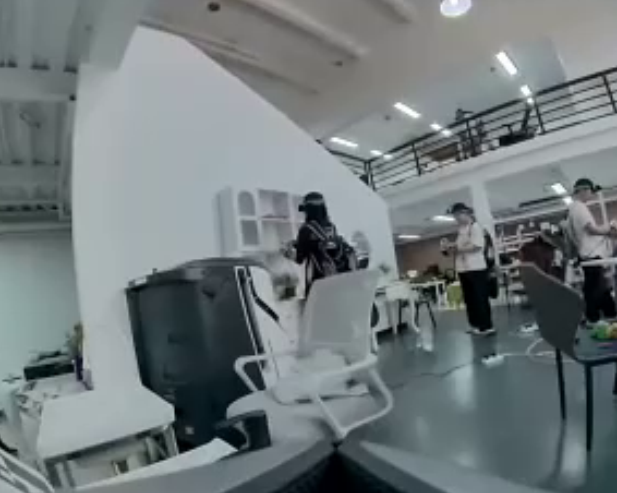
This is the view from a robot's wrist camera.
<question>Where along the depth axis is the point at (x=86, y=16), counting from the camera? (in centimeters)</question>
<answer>156.3</answer>
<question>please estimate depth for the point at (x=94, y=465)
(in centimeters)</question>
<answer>88.0</answer>
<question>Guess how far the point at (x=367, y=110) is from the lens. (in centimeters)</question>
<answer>740.7</answer>
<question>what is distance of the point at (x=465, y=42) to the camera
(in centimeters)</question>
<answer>552.9</answer>
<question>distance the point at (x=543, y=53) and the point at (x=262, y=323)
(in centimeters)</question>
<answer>740.4</answer>
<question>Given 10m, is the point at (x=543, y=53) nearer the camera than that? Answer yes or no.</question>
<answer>yes</answer>
